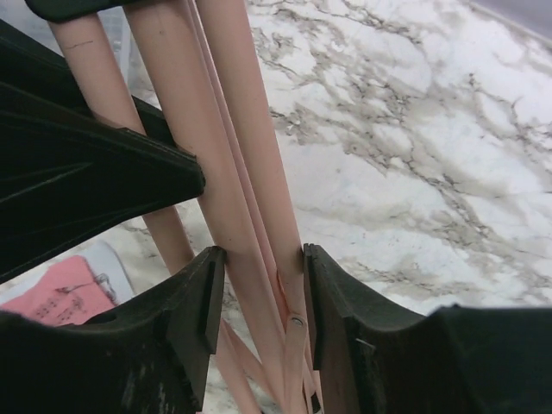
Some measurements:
**Between point (x=465, y=200) and point (x=180, y=247), what's the distance? Measure in cm.**
29 cm

**Next: depth of point (x=282, y=151) minus depth of point (x=69, y=43). Measure in cm.**
24 cm

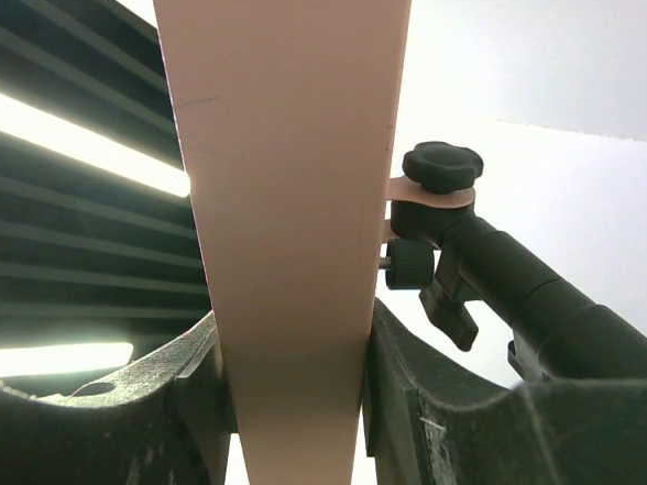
**Between point (x=382, y=76) and point (x=94, y=145), what's the distance? Measure in cm.**
178 cm

**Next: depth of point (x=94, y=145) minus depth of point (x=214, y=146). Measure in cm.**
152 cm

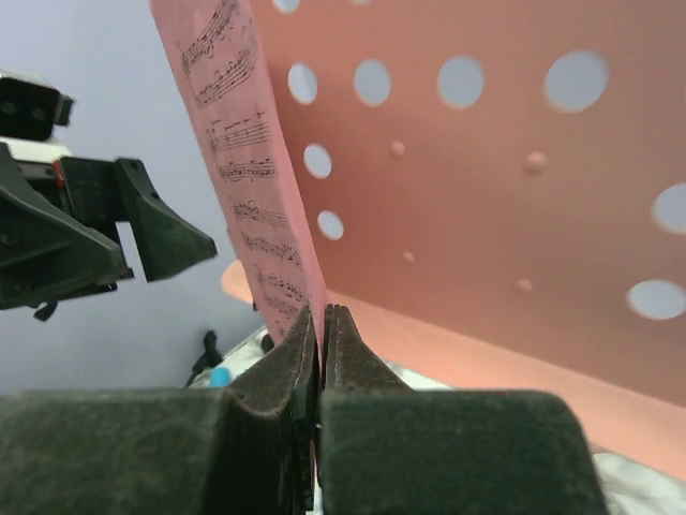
**Between point (x=612, y=303) and point (x=464, y=148), what's the distance? Measure in cm.**
9 cm

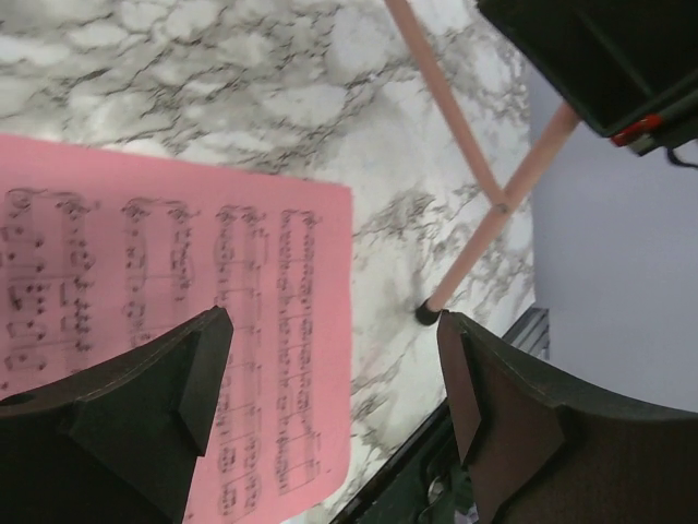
**Between point (x=92, y=462) and point (x=625, y=311), what's the distance? Measure in cm.**
72 cm

